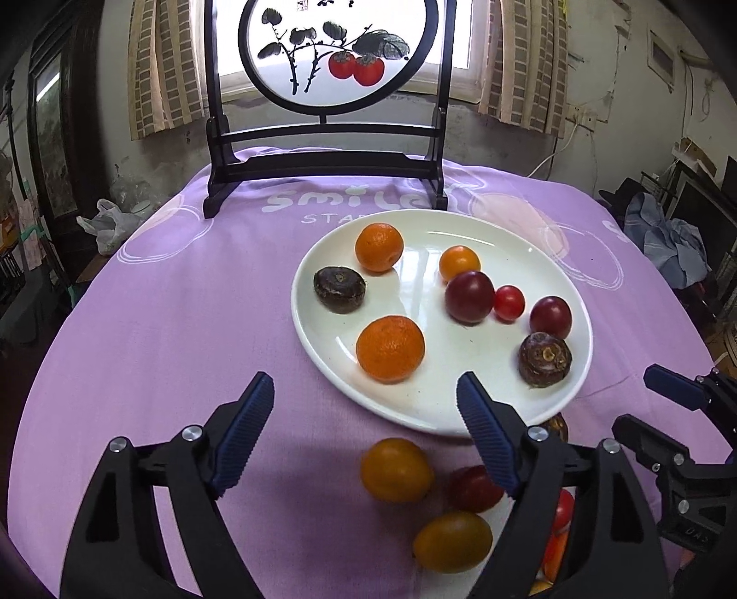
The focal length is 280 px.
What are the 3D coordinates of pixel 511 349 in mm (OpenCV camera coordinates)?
(117, 37, 203)

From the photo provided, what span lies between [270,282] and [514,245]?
25.8 centimetres

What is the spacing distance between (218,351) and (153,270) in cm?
16.1

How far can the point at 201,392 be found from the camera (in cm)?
17.5

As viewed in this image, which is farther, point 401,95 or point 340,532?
point 401,95

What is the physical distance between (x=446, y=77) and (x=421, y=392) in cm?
39.3

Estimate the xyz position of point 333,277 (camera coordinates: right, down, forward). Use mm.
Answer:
(-25, -21, 225)

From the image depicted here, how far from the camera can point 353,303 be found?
0.736 feet

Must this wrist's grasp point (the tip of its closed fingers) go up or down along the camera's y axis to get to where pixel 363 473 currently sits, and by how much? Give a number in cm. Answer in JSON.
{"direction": "down", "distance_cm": 5.4}

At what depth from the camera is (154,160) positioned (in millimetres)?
871

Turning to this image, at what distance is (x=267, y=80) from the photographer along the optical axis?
1.037ft

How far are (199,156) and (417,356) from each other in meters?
1.196

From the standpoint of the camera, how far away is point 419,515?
12.8 centimetres

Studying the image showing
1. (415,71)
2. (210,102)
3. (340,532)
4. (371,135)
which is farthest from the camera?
(371,135)

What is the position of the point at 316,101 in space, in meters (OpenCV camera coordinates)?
(-0.068, -0.287, 0.325)

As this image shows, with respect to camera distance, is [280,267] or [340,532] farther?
[280,267]

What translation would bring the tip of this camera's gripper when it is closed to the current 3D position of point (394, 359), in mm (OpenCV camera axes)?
(18, -1, 36)

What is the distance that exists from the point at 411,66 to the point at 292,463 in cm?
41.1

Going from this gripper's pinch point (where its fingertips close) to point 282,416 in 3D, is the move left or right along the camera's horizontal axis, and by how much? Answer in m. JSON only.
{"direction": "left", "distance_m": 0.054}

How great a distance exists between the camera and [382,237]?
0.795 ft

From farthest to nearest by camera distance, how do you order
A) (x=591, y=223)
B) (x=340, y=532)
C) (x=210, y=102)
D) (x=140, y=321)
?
1. (x=591, y=223)
2. (x=210, y=102)
3. (x=140, y=321)
4. (x=340, y=532)

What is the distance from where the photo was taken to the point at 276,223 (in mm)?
326

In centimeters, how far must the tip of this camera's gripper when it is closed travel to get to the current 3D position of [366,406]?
2.3

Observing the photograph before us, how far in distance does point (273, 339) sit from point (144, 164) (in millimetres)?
1315

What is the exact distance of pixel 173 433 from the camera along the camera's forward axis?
0.149 metres

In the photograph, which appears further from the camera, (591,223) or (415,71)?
(591,223)

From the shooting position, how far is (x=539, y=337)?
17.9 cm
